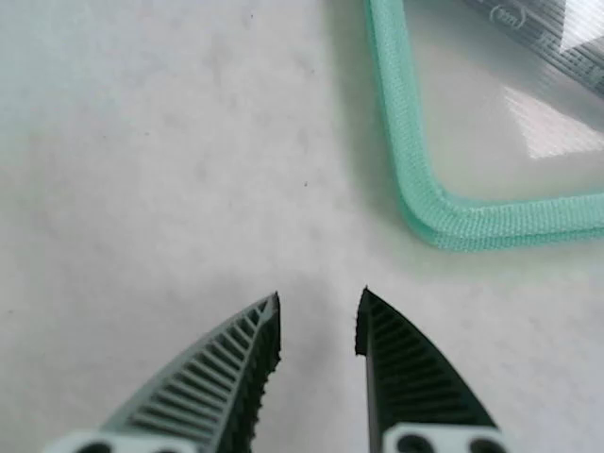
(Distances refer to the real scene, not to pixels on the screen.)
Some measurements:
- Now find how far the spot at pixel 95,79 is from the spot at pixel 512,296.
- 8.3 inches
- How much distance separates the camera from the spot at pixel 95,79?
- 7.9 inches
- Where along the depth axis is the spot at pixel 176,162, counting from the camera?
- 7.6 inches
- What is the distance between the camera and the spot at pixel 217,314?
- 7.2 inches
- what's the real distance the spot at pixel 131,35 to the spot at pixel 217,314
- 5.4 inches
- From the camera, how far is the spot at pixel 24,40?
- 8.2 inches
